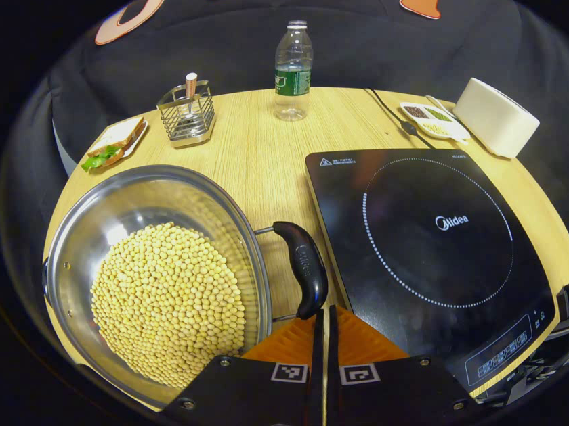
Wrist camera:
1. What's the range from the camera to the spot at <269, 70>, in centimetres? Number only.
42.9
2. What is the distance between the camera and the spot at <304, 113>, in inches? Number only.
13.5
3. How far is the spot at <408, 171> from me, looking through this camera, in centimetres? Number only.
19.8
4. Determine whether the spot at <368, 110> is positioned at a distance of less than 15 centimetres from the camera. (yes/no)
no
